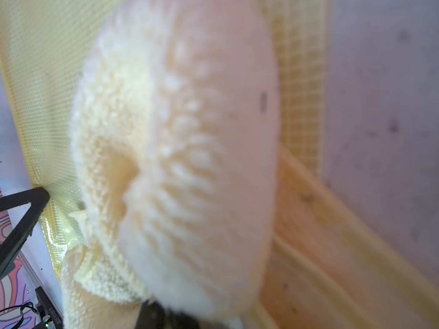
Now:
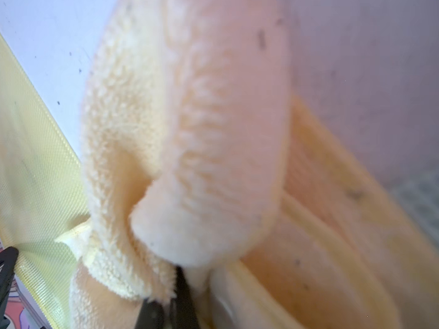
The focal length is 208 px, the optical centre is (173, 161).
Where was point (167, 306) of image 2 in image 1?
moved
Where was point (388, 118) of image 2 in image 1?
out of view
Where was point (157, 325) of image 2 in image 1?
on the gripper
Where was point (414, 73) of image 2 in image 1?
out of view
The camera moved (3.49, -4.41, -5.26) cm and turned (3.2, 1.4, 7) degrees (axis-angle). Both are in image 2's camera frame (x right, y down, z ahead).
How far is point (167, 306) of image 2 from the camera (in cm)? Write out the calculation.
Same point in image 1: it moved, so can't triangulate
Estimated depth ~ 6.8 cm
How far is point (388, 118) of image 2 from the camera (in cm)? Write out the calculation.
Same point in image 1: out of view, so can't triangulate
Estimated depth ~ 4.5 cm
